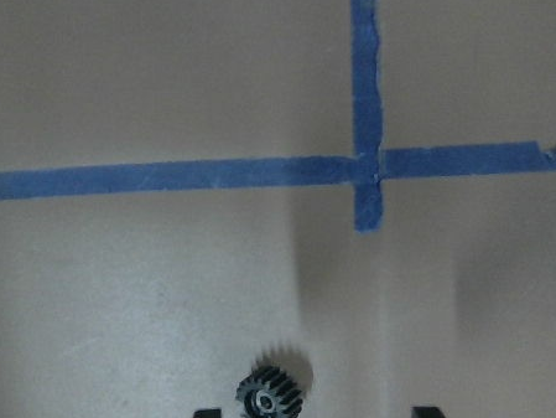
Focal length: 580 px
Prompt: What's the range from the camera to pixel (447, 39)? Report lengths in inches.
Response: 7

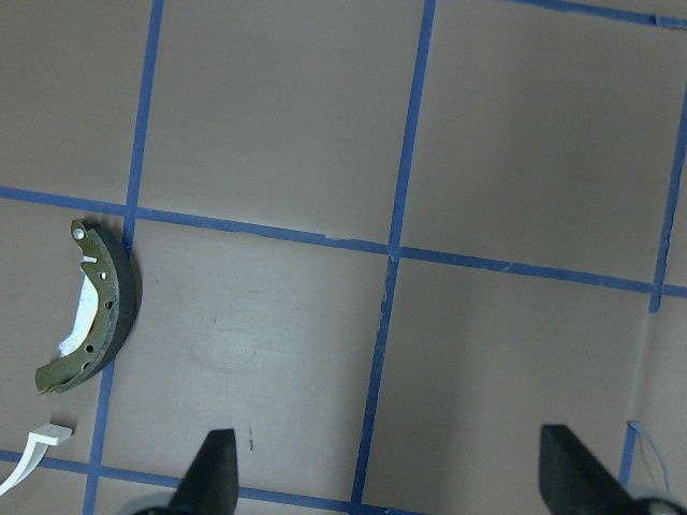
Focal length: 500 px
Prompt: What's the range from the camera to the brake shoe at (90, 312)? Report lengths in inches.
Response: 17

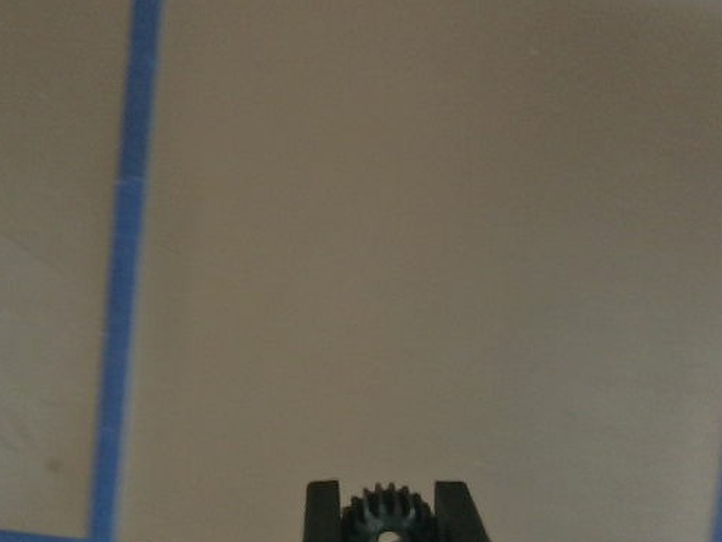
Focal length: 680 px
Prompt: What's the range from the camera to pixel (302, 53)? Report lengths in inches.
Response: 9

